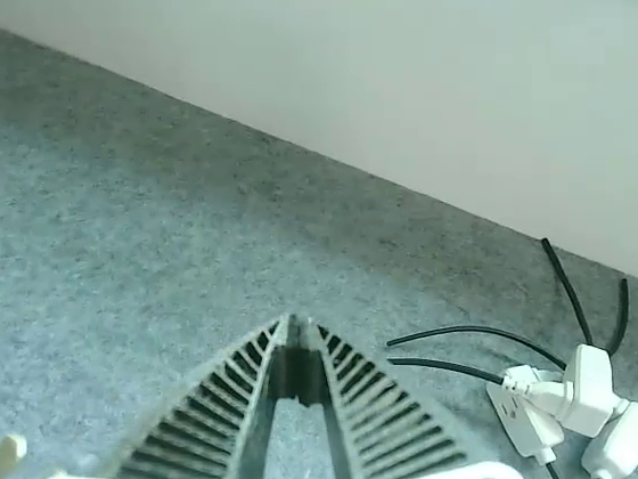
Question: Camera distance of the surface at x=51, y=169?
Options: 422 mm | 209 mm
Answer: 422 mm

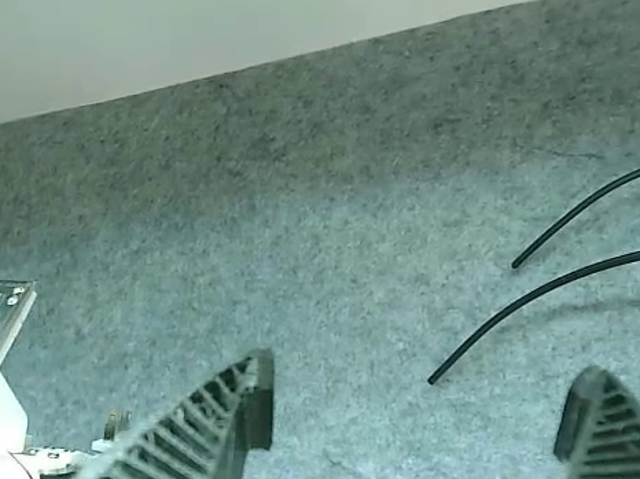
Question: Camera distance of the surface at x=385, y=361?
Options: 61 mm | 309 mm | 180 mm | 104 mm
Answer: 309 mm

